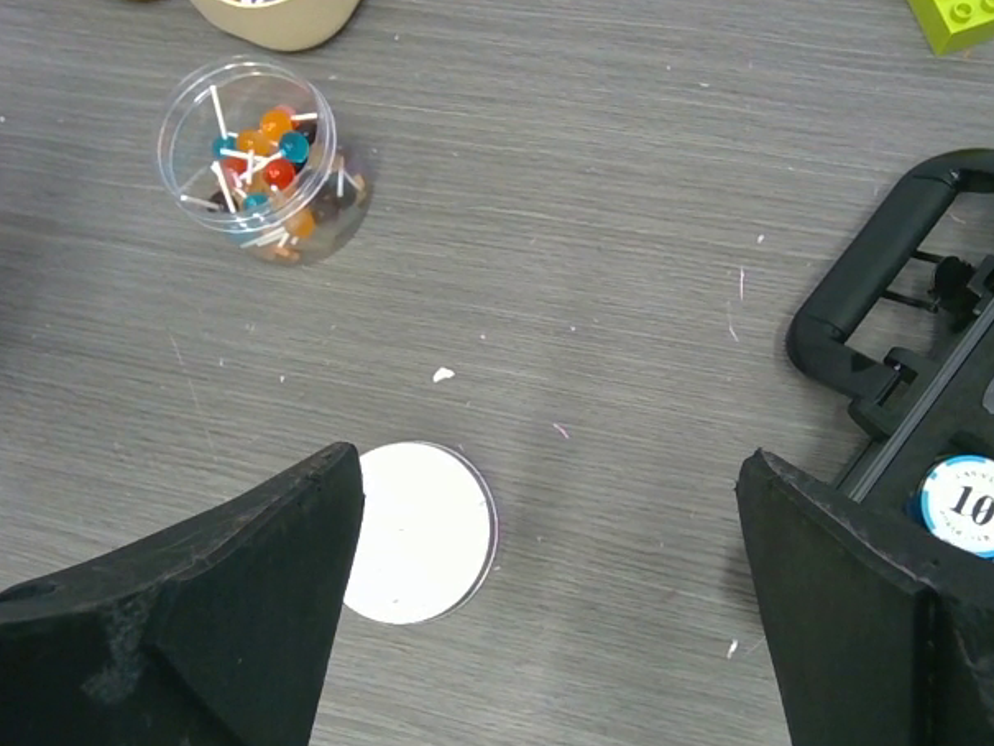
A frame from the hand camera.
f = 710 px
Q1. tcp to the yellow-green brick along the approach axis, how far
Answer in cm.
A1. 27.5 cm.

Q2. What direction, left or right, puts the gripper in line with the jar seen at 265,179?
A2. Left.

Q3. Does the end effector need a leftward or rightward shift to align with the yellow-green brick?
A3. Right.

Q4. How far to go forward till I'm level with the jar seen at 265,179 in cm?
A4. 21.6 cm.

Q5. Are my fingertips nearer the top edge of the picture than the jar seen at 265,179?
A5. No.

